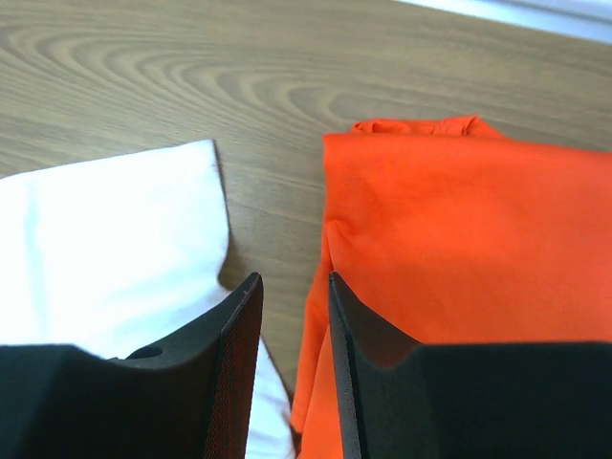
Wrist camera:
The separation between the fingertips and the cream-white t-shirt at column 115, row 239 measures 13 cm.
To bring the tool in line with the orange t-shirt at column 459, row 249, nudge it right.
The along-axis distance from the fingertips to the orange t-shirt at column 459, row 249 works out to 3 cm.
